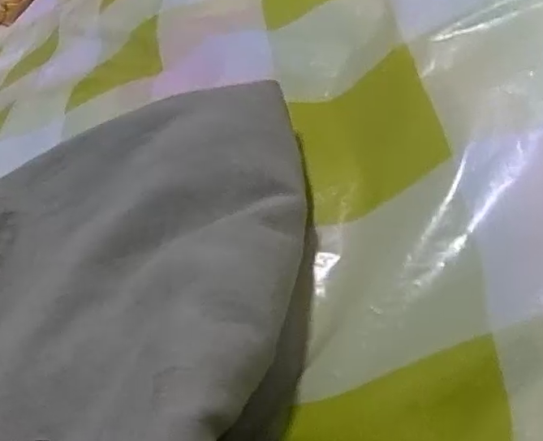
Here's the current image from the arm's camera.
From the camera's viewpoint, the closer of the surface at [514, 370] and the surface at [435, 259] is the surface at [514, 370].
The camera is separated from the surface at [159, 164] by 168 mm.
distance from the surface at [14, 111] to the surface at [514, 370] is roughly 306 mm
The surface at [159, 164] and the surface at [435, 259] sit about 79 mm from each other.
